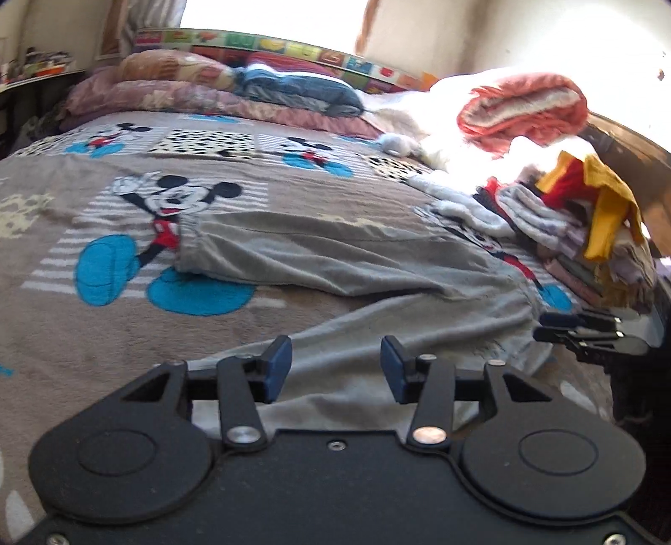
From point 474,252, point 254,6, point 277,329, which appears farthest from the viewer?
point 254,6

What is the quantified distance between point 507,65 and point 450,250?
1744 mm

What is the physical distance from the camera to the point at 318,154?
2.850 ft

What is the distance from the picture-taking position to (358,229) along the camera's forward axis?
0.44 meters

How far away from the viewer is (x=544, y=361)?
1.062 ft

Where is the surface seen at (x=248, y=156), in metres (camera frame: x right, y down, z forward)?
(-0.210, -0.281, 0.706)

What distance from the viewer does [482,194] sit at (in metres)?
0.77

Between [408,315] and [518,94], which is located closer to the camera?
[408,315]

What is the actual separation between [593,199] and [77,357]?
88.9 centimetres

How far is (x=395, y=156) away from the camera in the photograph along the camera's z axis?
1.15 meters

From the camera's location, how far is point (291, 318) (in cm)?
30.1

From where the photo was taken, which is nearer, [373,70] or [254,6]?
[254,6]

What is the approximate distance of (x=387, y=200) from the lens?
0.66 meters

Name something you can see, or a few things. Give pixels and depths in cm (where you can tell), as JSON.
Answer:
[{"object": "grey trousers", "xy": [335, 268], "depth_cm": 36.4}, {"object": "cartoon-mouse blanket", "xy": [61, 335]}, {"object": "headboard", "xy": [293, 44], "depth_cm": 138.5}, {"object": "rolled orange towel", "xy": [524, 108], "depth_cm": 84.7}]

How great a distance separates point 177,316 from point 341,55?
1.78 metres

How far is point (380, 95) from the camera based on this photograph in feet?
5.41

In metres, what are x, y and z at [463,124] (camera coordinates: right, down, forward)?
(0.449, -0.519, 0.946)

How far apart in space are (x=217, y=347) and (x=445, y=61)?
7.290ft
